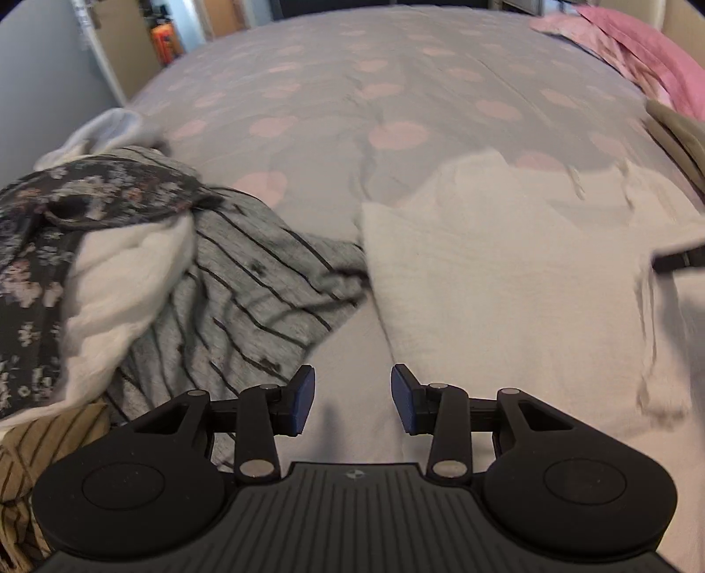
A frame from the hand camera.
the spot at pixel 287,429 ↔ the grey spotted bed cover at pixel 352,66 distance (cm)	64
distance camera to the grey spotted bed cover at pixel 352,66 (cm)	52
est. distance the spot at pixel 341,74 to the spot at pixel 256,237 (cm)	43
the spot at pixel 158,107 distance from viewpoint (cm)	59
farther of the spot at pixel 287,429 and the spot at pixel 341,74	spot at pixel 341,74
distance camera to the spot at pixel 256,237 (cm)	25
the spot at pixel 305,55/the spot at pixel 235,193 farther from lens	spot at pixel 305,55
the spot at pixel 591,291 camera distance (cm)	22
